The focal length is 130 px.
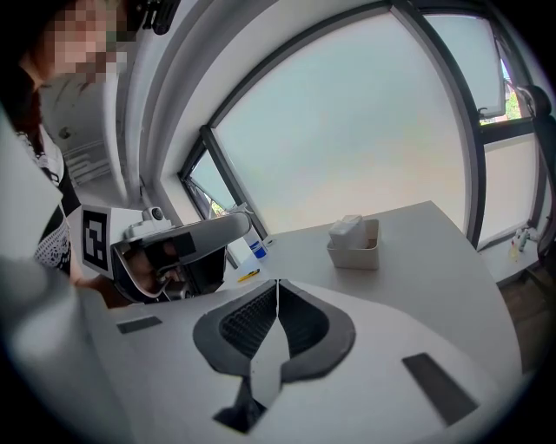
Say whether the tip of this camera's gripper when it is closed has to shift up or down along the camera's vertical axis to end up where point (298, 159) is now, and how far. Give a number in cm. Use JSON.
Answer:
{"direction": "up", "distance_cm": 44.3}

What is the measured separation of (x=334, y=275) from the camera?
0.301 m

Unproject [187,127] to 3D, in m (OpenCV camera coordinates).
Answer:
(-0.729, -0.730, 0.786)

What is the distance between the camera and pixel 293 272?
0.383m

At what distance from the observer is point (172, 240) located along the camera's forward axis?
8.9cm

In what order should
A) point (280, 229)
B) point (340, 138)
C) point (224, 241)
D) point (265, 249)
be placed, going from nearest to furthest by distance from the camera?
point (224, 241)
point (265, 249)
point (340, 138)
point (280, 229)

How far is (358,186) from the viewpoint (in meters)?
0.712

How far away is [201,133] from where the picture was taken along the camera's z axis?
0.932 metres

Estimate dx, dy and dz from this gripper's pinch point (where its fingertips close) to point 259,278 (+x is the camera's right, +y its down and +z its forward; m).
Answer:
(-0.062, 0.155, 0.322)

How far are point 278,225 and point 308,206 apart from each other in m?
0.356

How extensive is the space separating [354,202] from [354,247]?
23.69 inches

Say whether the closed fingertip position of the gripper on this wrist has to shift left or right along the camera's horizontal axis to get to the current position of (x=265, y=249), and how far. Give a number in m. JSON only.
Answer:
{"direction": "left", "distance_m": 0.051}

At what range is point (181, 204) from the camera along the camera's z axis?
144.8cm

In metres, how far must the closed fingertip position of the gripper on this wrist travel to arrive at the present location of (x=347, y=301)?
0.215

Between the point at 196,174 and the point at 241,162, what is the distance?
2.574 feet

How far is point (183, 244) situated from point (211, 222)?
0.096 feet

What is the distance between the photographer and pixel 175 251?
92 millimetres

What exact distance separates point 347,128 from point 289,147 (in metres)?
0.367

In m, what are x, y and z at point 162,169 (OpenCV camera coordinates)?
(-1.295, -0.547, 1.114)

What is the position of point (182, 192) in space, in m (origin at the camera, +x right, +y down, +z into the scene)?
(-1.279, -0.354, 1.479)

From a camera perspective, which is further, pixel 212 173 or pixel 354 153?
pixel 212 173

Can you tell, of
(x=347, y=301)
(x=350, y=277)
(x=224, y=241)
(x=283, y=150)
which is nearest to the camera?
(x=224, y=241)

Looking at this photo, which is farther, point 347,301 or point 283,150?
point 283,150

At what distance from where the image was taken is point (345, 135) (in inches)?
24.18

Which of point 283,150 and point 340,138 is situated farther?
point 283,150

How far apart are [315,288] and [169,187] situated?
1915 mm

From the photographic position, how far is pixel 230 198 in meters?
1.320
